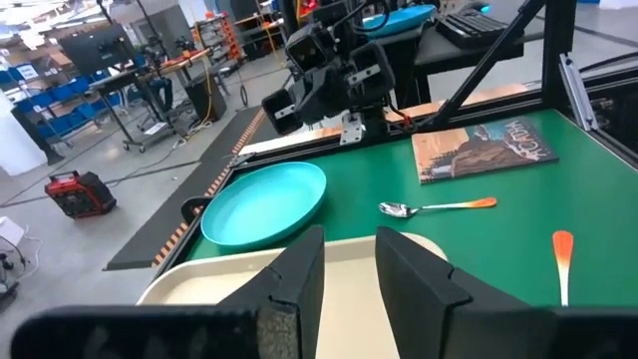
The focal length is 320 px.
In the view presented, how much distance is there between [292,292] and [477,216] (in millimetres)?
590

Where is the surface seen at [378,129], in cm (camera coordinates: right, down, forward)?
(15.8, -15.3, 91.2)

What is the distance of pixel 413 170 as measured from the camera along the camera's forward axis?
0.77 meters

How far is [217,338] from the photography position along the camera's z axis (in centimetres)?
3.6

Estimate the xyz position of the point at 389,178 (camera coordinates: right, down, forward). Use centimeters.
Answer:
(15.8, -1.2, 76.1)

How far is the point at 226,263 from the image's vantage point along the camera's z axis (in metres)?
0.59

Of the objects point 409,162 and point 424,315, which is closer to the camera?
point 424,315

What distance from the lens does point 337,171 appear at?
2.782 feet

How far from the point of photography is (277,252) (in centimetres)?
58.3

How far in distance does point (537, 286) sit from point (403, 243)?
457mm

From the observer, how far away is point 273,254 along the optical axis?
0.58 metres

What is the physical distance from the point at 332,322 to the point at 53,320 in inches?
18.41

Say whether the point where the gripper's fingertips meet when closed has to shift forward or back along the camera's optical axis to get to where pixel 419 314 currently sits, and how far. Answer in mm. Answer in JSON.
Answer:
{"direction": "back", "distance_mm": 38}

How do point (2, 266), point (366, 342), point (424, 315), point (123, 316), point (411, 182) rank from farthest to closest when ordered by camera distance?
point (2, 266) > point (411, 182) > point (366, 342) > point (424, 315) > point (123, 316)

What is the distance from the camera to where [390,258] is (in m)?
0.09

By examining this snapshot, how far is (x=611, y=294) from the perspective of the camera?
0.41 m

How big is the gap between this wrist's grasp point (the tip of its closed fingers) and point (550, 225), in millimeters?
549

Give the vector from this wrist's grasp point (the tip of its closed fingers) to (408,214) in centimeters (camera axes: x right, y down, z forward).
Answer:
(15.4, 4.1, 50.8)

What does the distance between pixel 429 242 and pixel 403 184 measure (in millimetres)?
233

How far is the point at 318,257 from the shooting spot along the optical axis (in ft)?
0.28

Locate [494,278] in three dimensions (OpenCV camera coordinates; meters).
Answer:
(0.250, 0.138, 0.464)

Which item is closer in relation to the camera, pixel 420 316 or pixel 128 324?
pixel 128 324

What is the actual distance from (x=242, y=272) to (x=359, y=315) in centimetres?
23.8

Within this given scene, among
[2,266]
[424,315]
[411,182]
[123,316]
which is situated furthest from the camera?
[2,266]

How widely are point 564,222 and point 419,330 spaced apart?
0.58 metres

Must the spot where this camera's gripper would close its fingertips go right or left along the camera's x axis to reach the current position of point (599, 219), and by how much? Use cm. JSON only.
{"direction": "right", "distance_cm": 43.5}

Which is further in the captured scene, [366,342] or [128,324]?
[366,342]
